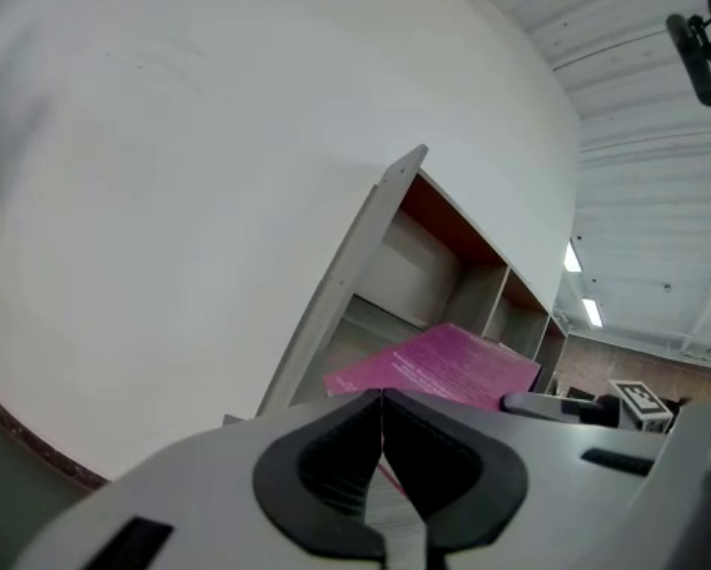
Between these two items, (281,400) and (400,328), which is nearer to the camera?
(281,400)

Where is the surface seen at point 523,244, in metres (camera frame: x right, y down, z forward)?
(0.580, -0.144, 0.648)

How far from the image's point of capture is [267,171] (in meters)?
0.364

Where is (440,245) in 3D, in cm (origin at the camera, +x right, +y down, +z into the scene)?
(20.3, -9.6, 51.2)

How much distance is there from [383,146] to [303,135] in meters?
0.170

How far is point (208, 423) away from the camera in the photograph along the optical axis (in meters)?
0.365

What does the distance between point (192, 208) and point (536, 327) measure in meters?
0.903

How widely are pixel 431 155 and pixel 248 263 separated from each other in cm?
47.0

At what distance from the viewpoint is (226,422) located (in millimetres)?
363

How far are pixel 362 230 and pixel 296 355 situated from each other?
0.236 m

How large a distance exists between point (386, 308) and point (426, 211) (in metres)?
0.222

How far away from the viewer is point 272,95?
34.2cm

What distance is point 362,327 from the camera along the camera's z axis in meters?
0.454

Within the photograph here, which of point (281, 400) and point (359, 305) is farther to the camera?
point (359, 305)

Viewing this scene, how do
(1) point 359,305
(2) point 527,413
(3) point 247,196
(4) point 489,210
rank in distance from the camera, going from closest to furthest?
(2) point 527,413 < (3) point 247,196 < (1) point 359,305 < (4) point 489,210

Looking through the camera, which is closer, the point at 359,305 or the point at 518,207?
the point at 359,305

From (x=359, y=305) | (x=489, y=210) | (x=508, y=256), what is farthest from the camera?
(x=508, y=256)

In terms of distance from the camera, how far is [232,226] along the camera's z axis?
0.355m

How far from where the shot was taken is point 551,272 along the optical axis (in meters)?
0.756

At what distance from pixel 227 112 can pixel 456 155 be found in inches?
20.95

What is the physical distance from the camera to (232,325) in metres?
0.372

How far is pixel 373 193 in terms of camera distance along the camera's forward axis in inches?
16.78

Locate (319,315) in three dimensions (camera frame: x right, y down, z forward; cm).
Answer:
(-5.6, 4.8, 35.1)
